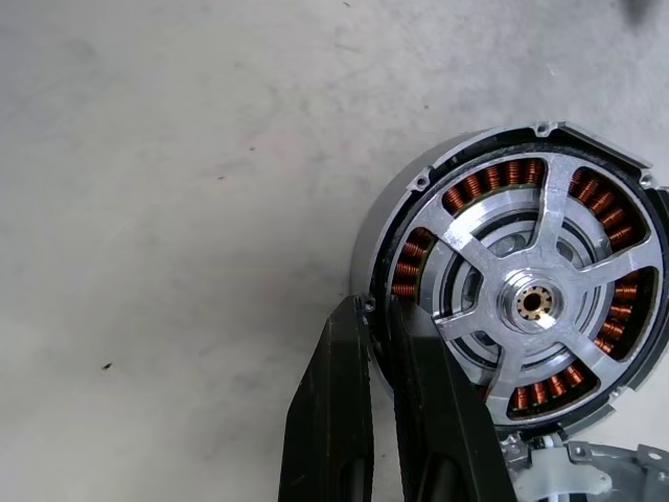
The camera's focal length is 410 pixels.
In the depth comparison of point (432, 393) and point (181, 248), the closer one is point (432, 393).
Relative to the camera, the spoked rotor at (544, 298) sits at a depth of 3.9 inches.
From the viewpoint of this photo, point (193, 252) is 4.0 inches away.
Looking through the camera, the motor housing at (418, 224) is about 3.8 inches away.
Point (287, 146) sits 4.2 inches from the camera.
Point (28, 111) appears at a camera distance of 3.5 inches.
